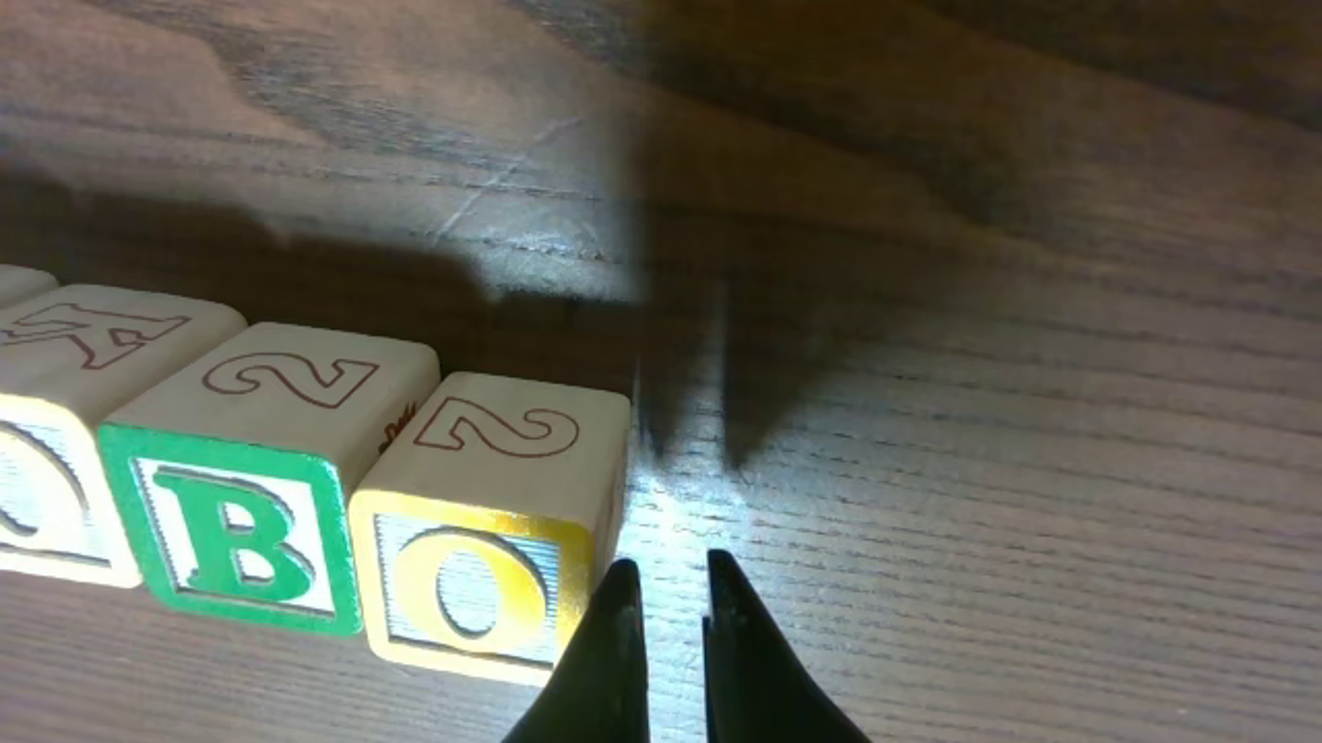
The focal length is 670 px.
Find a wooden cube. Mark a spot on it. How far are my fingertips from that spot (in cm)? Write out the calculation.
Where the fingertips would meet: at (652, 614), depth ≈ 9.5 cm
Wooden cube: at (484, 506), depth ≈ 7.7 cm
Ahead = object depth − fingertip depth = 7.7 − 9.5 = -1.8 cm
Right of the fingertips ≈ -1.9 cm
Down from the fingertips ≈ -1.9 cm
Distance = √(ahead² + right² + down²) = √((-1.8)² + (-1.9)² + (-1.9)²) = 3.2 cm
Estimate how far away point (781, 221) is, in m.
0.088
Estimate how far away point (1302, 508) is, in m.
0.099
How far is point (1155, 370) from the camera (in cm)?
9.2
